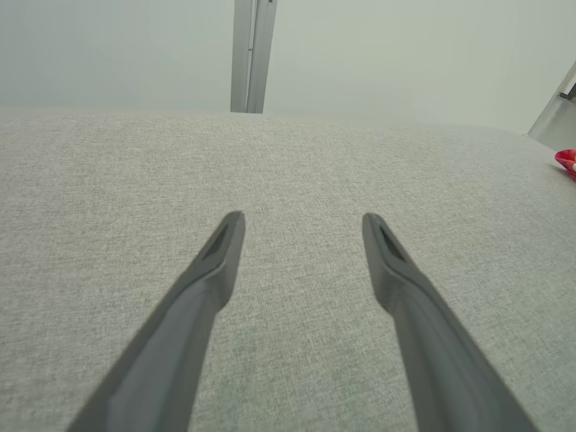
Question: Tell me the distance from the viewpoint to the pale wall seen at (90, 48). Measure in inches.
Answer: 20.0in

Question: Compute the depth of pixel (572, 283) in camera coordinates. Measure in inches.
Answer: 8.6in

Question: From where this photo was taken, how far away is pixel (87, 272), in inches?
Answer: 6.1in

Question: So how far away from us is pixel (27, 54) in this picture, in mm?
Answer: 490mm

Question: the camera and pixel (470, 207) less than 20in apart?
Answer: yes

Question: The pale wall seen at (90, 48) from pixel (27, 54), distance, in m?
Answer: 0.106m

